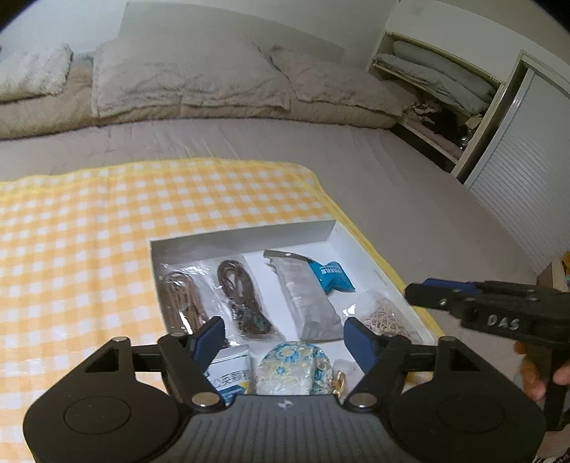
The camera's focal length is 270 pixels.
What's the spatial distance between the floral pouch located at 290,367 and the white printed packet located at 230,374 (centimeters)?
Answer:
6.4 centimeters
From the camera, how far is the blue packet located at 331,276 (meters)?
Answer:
0.403 meters
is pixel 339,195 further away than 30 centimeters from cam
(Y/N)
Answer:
Y
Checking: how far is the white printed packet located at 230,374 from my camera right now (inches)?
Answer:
9.7 inches
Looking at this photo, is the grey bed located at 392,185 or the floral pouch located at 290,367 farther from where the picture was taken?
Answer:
The grey bed
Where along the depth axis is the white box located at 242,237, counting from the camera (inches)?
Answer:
14.8 inches
